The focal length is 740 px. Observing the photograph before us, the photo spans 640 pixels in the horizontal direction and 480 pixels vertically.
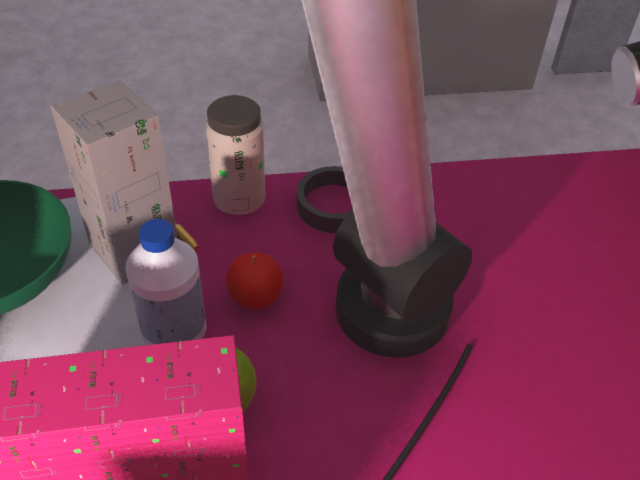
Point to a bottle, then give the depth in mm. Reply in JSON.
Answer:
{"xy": [165, 286], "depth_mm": 667}

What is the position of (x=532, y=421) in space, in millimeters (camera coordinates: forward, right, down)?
(703, 203, 173)

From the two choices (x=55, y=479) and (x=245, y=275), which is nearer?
(x=55, y=479)

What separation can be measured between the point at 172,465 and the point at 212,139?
377mm

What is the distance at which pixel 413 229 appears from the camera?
2.064 feet

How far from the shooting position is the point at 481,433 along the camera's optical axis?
0.69 m

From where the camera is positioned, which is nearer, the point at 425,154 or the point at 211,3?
the point at 425,154

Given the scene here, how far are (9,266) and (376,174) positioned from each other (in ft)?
1.52

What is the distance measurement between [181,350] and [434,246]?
0.834 ft

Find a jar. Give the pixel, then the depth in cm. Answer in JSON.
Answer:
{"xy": [236, 154], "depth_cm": 80.7}

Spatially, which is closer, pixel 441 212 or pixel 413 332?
pixel 413 332

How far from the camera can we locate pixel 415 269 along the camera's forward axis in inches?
26.00

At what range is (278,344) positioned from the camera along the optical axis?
2.476 feet

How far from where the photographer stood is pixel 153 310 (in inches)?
27.09

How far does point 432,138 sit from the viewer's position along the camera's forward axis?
2.23 m

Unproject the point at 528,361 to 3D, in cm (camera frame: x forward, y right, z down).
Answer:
(75.0, 21.2, 12.4)

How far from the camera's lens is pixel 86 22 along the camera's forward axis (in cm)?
262.7

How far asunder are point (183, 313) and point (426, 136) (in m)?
0.29

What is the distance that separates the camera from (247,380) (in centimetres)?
66.2
